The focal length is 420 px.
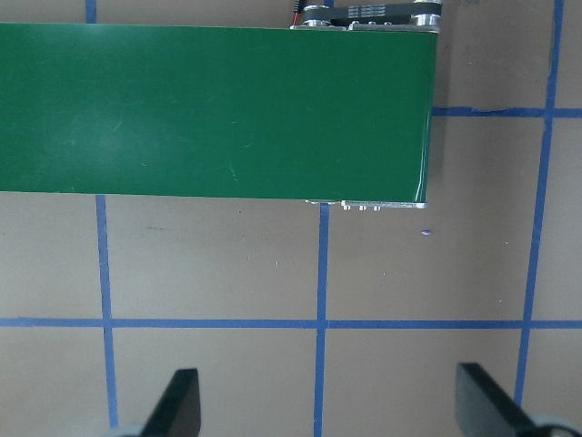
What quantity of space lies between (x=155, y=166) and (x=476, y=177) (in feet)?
1.10

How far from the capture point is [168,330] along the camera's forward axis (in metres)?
0.49

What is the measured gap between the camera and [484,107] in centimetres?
44.9

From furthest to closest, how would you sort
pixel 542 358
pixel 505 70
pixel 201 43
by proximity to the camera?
pixel 542 358, pixel 505 70, pixel 201 43

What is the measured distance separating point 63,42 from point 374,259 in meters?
0.37

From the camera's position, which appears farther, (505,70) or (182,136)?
(505,70)

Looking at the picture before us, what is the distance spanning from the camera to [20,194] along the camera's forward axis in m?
0.46

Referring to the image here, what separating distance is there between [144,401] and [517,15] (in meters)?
0.60

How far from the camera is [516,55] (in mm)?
440

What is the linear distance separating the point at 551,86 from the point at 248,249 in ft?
1.22

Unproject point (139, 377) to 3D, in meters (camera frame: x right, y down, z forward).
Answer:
(-0.183, 0.188, 0.496)

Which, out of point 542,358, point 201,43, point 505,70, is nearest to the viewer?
point 201,43

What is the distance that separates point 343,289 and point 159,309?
0.21 metres

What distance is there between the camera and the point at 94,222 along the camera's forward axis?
0.46 m

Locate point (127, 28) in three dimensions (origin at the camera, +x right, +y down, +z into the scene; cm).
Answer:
(-14.6, -16.5, 36.6)

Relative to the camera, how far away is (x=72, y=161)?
0.38m

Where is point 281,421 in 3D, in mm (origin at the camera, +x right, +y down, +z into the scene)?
(-16, 245, 507)

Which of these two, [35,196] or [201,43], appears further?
[35,196]

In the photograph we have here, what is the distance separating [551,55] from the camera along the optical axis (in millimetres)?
441

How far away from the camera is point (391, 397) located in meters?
0.50

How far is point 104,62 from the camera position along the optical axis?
37.0 centimetres

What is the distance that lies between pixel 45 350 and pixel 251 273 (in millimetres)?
260

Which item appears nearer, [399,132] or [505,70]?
[399,132]
